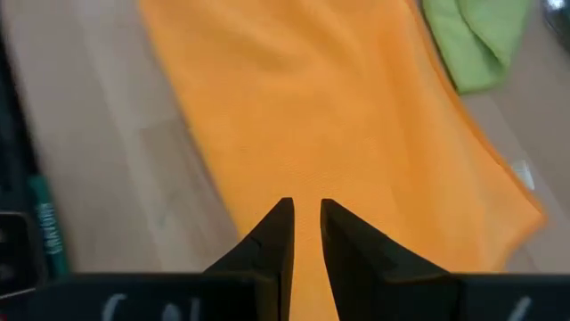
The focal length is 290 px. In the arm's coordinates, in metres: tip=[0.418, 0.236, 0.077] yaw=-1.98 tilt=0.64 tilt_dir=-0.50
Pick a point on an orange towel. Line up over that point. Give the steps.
Orange towel: pixel (338, 125)
Where the gripper would land: (292, 222)
Error right in the picture ≈ 0.034 m
Error up in the picture ≈ 0.072 m
Picture right, in the arm's axes = (cos(yaw), sin(yaw)) = (cos(-1.98), sin(-1.98)) = (-0.398, -0.917)
Picture up, in the arm's axes = (-sin(yaw), cos(yaw)) = (0.917, -0.398)
Move = error right · picture right + error up · picture up = 0.034 · (-0.398, -0.917) + 0.072 · (0.917, -0.398) = (0.052, -0.060) m
Goal = tip + move = (0.418, 0.236) + (0.052, -0.060) = (0.470, 0.176) m
Distance to move = √(0.052² + (-0.060)²) = 0.079 m
Lined up before the move (within 0.02 m)? 0.079 ≥ 0.02, so no
